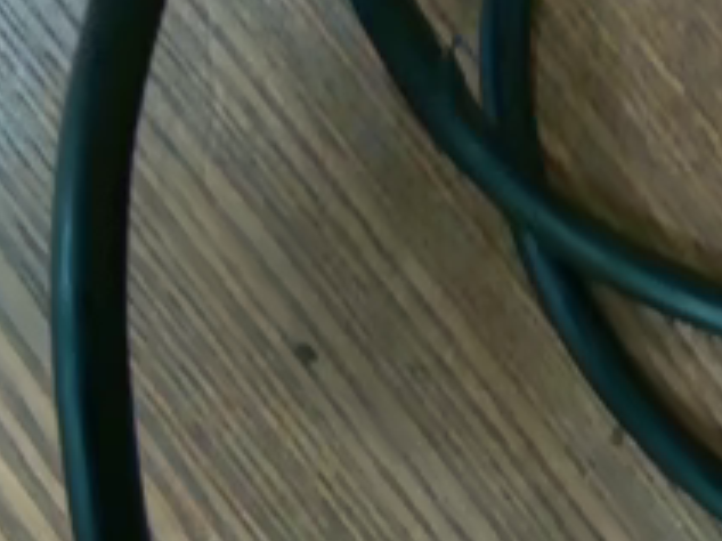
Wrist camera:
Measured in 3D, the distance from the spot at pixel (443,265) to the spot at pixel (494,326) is 0.9cm.
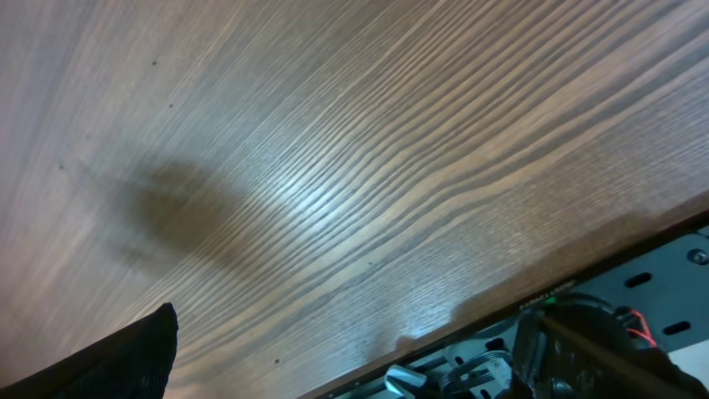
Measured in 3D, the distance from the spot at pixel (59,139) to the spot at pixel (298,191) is 37.6cm.
